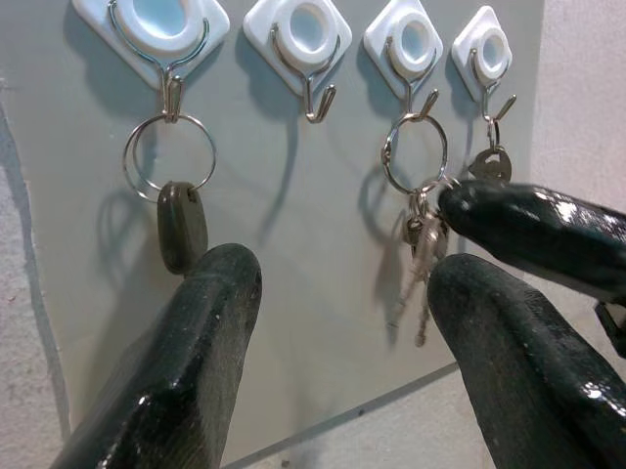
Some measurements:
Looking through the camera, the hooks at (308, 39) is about 17.1 centimetres away.
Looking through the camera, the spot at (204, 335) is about 6.3 centimetres away.
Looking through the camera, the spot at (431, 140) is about 22.6 centimetres away.
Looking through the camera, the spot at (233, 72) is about 16.2 centimetres away.
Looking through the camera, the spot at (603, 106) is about 33.6 centimetres away.
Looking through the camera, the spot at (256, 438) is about 20.5 centimetres away.
